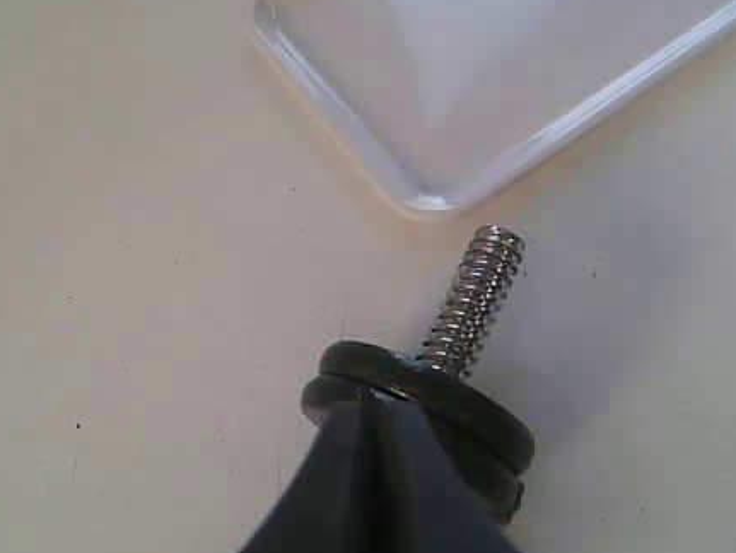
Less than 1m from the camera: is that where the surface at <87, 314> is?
Yes
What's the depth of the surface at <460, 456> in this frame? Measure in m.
0.296m from the camera.
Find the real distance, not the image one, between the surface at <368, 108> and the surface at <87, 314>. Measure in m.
Around 0.181m, point to point.
